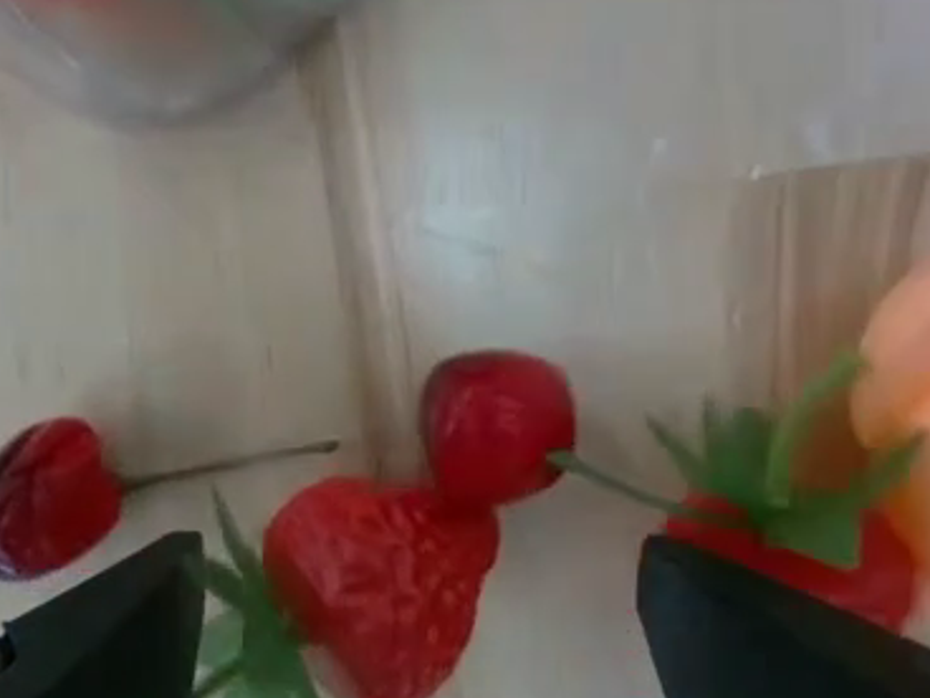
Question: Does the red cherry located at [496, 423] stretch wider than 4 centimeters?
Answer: no

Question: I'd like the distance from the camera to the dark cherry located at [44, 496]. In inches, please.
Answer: Roughly 4.4 inches.

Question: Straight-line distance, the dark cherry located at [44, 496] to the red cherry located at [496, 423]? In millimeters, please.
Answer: 62 millimeters or so.

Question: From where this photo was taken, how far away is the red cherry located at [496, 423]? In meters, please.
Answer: 0.110 meters or so.

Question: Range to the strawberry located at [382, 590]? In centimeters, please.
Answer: About 10.8 centimeters.

